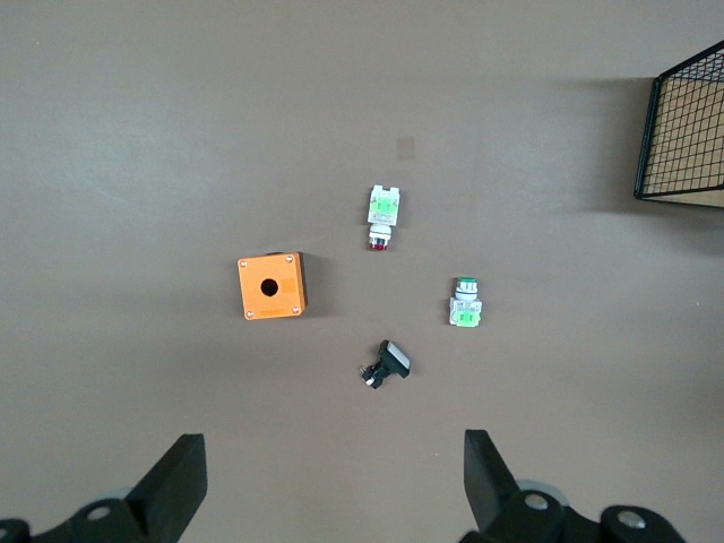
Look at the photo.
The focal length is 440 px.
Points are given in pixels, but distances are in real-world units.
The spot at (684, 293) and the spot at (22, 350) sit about 93 cm from each other.
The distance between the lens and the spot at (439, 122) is 57 cm.
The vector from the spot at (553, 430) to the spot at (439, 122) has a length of 46 cm.
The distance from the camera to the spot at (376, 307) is 61 cm.
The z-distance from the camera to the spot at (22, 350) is 62 cm.
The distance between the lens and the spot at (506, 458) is 63 cm.
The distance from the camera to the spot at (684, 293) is 60 cm.
